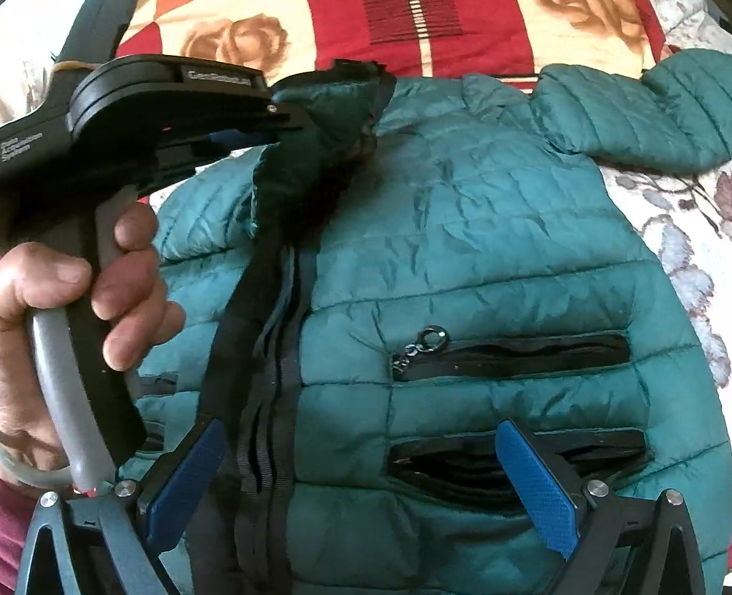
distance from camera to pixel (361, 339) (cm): 15.7
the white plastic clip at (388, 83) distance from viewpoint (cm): white plastic clip not visible
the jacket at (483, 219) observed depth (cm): 17.1
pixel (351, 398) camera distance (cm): 14.2
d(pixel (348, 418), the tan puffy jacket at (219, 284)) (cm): tan puffy jacket not found
